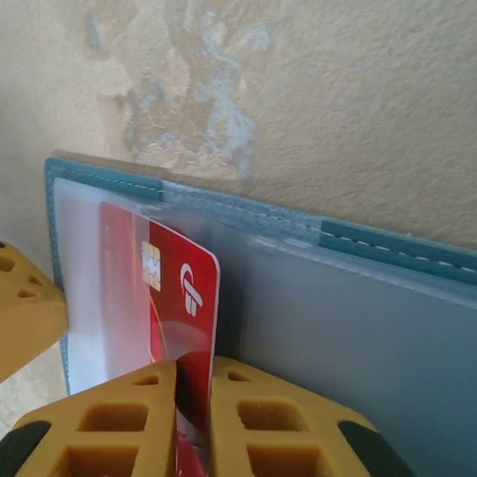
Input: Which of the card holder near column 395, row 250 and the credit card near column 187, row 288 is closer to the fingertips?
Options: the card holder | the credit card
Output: the credit card
